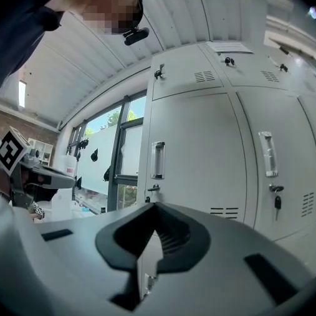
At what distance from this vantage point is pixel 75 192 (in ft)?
5.962

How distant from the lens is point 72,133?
253.5 cm

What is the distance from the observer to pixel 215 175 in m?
0.199

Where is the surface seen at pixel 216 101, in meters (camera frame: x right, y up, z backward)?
(0.173, 0.165, -0.227)

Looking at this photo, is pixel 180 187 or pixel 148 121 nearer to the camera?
pixel 180 187

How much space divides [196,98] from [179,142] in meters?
0.157

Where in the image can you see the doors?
(192, 161)

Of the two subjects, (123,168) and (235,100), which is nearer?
(235,100)

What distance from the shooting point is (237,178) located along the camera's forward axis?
17.6 centimetres

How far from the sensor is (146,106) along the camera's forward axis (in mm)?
330

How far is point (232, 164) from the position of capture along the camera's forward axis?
0.186 metres

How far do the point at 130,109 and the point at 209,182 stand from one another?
1.728m

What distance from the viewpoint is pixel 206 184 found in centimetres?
20.3

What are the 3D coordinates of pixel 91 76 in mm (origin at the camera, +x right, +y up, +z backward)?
(-1308, 1603, -1248)

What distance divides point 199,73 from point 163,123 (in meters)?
0.257

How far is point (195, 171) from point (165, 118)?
18.5cm

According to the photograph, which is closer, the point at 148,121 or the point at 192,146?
the point at 192,146

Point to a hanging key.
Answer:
[277, 202]

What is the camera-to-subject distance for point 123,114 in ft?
4.713
